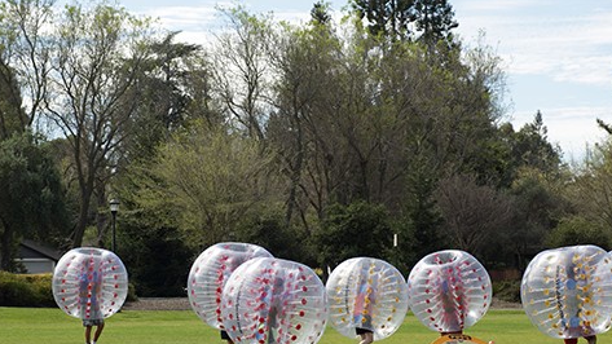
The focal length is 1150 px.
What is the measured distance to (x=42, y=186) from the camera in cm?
6336

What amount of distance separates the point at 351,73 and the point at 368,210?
35.3 feet

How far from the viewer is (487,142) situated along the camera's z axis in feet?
262

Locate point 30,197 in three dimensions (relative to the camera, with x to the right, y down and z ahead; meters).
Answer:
(-15.19, 1.39, 63.00)

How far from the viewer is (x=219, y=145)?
199 ft

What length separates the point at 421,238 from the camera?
61564 millimetres

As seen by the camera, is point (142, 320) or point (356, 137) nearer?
point (142, 320)

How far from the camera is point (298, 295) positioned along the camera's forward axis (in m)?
17.9

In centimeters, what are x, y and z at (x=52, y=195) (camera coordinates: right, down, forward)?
(-1413, 133, 6370)

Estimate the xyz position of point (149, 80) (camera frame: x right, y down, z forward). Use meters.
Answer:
(-9.80, -5.71, 71.74)

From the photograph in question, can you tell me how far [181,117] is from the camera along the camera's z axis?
3065 inches

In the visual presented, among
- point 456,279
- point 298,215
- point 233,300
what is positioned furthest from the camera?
point 298,215

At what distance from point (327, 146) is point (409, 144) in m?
6.47

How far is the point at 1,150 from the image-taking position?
6285 centimetres

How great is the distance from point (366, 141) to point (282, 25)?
8.57 metres

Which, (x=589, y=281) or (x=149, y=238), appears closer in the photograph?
(x=589, y=281)

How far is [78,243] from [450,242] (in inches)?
843

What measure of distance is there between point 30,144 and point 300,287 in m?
48.4

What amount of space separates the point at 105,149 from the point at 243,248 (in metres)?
43.5

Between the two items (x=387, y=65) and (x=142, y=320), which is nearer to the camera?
(x=142, y=320)

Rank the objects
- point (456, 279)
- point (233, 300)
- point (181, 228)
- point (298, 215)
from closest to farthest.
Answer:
1. point (233, 300)
2. point (456, 279)
3. point (181, 228)
4. point (298, 215)

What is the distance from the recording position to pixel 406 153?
69794mm

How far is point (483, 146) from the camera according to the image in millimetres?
79450
